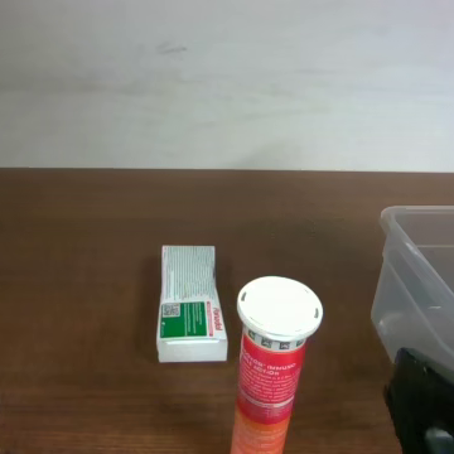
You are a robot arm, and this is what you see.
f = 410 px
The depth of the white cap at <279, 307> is 6.4 in.
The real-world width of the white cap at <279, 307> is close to 1.3 in.
